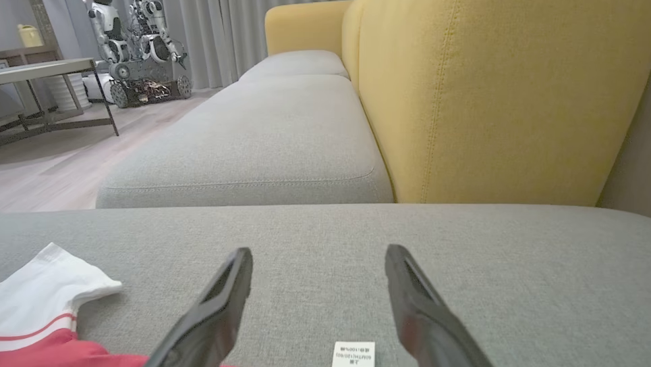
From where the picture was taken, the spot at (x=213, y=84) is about 365.7cm away.
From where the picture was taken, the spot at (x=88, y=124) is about 215.0cm away.
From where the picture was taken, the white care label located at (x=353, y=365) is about 18.9cm away.
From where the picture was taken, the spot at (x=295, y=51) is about 270.4cm away.
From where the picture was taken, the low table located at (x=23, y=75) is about 171.4cm away.
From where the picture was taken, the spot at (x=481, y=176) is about 50.8cm away.
